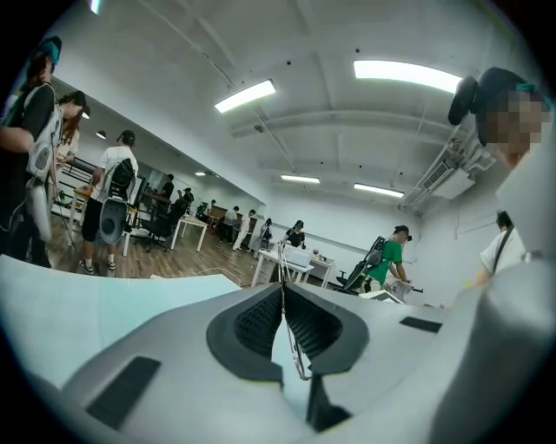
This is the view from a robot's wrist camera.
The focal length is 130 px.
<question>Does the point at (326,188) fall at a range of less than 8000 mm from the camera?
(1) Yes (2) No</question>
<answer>1</answer>
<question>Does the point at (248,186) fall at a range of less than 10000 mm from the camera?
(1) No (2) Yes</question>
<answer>2</answer>
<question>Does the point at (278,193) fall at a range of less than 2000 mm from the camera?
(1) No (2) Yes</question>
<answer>1</answer>
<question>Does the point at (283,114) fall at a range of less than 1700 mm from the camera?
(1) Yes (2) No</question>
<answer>2</answer>
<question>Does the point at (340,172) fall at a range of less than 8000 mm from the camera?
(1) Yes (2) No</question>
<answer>1</answer>
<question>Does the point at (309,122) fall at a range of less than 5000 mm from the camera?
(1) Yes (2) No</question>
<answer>1</answer>
